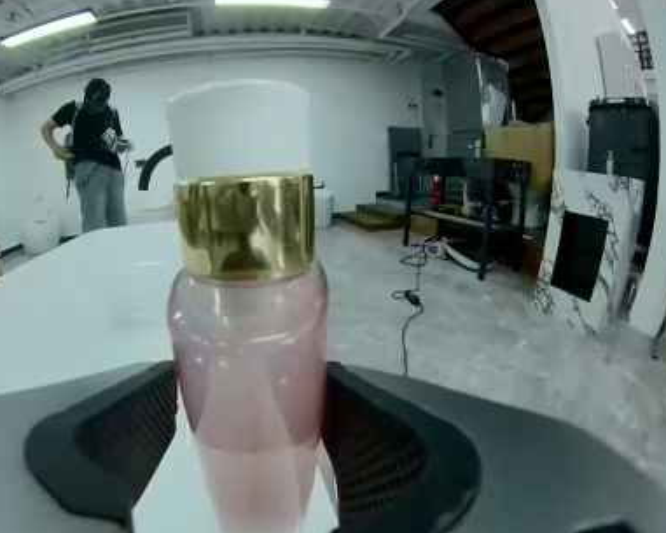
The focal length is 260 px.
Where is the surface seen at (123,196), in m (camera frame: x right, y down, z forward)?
(-1.671, -0.553, 1.635)

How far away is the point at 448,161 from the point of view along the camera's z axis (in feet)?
6.741

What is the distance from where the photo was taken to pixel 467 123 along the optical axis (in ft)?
8.202

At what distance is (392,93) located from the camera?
378.4 cm

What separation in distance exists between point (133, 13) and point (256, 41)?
1.505m

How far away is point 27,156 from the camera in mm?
1840

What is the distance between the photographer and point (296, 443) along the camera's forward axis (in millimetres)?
78

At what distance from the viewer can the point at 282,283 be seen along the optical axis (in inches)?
2.74

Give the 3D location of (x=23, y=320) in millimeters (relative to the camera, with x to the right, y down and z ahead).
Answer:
(-821, 192, 406)

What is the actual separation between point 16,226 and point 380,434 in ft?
16.262

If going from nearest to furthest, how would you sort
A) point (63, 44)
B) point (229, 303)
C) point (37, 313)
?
point (229, 303) < point (37, 313) < point (63, 44)

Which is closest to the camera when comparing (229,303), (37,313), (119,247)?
(229,303)

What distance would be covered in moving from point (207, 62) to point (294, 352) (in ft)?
13.098

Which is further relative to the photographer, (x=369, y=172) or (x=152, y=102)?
(x=369, y=172)

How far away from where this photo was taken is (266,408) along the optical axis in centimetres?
7.1

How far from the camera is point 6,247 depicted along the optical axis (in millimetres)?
1884

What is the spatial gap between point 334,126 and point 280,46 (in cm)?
134.6

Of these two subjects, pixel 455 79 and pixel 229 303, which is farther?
pixel 455 79

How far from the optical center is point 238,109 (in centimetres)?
5.8

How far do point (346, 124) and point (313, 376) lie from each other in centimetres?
414.3

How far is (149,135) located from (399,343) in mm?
3581

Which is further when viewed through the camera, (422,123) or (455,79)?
(422,123)

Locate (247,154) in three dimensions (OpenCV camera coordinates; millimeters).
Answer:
(-21, -29, 61)
